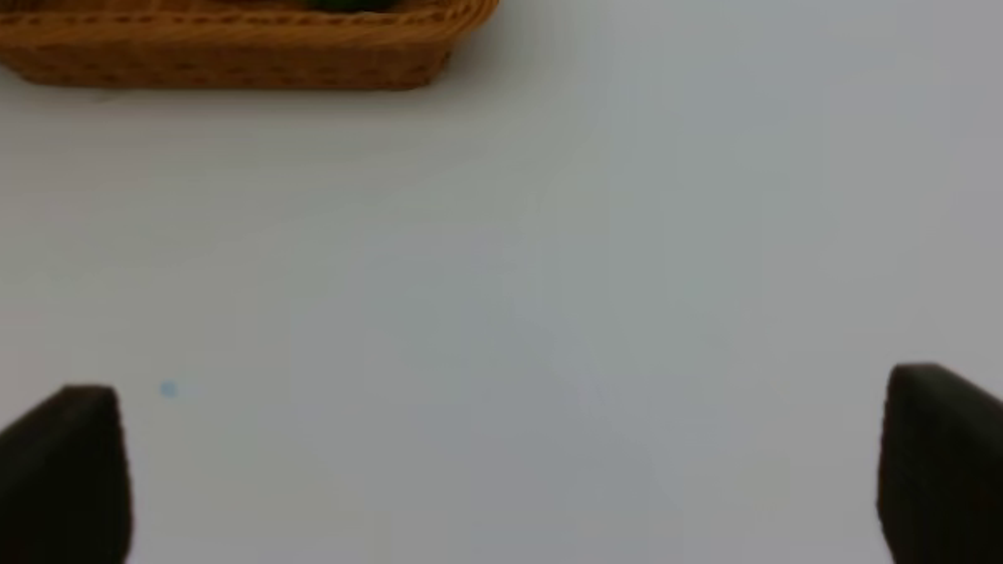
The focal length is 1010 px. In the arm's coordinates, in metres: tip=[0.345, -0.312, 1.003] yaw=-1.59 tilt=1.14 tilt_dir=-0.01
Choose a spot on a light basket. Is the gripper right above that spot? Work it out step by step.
Light basket: at (237, 50)
Where the gripper would land: below the image
Gap right in the image ≈ -0.113 m
Gap up in the image ≈ 0.333 m
Image right, in the arm's axes = (cos(yaw), sin(yaw)) = (cos(-1.59), sin(-1.59)) = (-0.019, -1.000)
Image up, in the arm's axes = (-sin(yaw), cos(yaw)) = (1.000, -0.019)
Move = gap right × image right + gap up × image up = -0.113 × (-0.019, -1.000) + 0.333 × (1.000, -0.019) = (0.335, 0.107) m
Target = tip + move = (0.345, -0.312) + (0.335, 0.107) = (0.680, -0.205) m
Distance to move = √(0.335² + 0.107²) = 0.352 m
Lined up (within 0.02 m)? 0.352 ≥ 0.02, so no
